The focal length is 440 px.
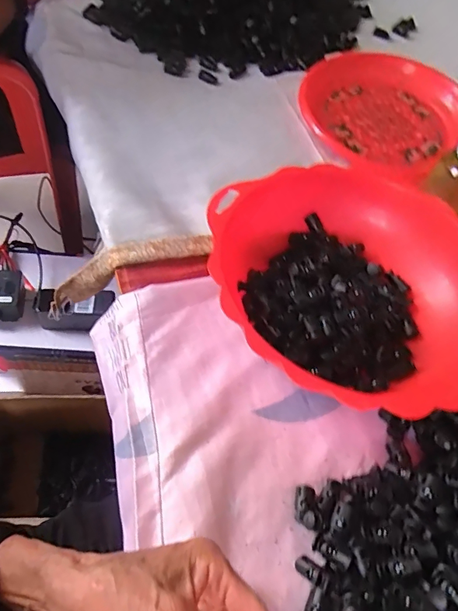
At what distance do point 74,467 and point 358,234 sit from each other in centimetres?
60.2

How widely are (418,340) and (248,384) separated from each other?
0.537 ft

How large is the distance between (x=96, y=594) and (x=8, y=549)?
0.267 feet

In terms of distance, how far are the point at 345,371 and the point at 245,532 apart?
153mm

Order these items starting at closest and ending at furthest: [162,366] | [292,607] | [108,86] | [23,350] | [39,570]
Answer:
1. [39,570]
2. [292,607]
3. [162,366]
4. [108,86]
5. [23,350]

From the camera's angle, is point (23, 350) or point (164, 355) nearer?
point (164, 355)

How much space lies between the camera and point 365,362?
0.40m

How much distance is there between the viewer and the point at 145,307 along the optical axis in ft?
1.32

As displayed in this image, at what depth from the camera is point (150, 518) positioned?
1.039ft

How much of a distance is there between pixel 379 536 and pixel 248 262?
244 mm

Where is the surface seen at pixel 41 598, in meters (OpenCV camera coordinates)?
(-0.115, 0.182, 0.244)

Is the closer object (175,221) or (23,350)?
(175,221)

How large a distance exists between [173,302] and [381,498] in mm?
232

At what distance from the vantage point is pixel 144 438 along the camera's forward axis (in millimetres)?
346

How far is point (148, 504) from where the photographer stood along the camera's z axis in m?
0.32

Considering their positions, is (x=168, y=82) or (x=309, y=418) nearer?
(x=309, y=418)

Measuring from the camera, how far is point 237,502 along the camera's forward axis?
33.5 centimetres

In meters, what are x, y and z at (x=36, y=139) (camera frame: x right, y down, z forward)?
(-0.325, -0.276, 0.719)

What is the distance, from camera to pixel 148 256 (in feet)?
1.43

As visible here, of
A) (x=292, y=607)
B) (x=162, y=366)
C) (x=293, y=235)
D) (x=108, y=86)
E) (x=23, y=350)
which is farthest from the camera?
(x=23, y=350)

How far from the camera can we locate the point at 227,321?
420mm

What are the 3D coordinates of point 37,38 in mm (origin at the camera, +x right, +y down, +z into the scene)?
(-297, -407, 668)

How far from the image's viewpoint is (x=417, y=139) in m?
0.63
